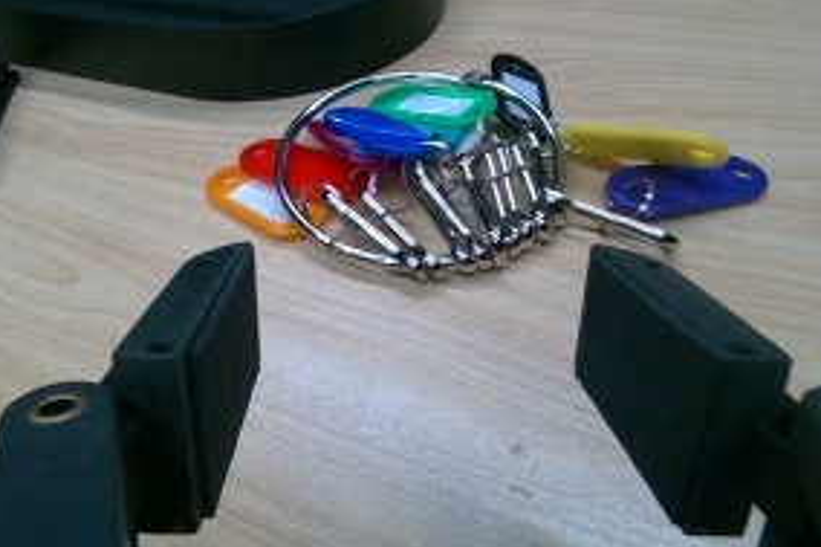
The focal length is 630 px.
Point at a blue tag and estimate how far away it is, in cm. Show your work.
Position in the image: (651, 189)
Edge pixels: (609, 196), (767, 181)
Apparent size = √((767 − 609)² + (196 − 181)²) = 159 px
Actual size ≈ 4.6 cm
Depth = focal length × actual size / apparent size = 630 × 4.6 / 159 = 18.2 cm
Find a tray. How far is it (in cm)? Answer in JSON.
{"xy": [215, 13], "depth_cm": 30.2}
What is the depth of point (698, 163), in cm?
17.2
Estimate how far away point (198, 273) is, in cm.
9.0
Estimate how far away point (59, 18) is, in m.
0.253
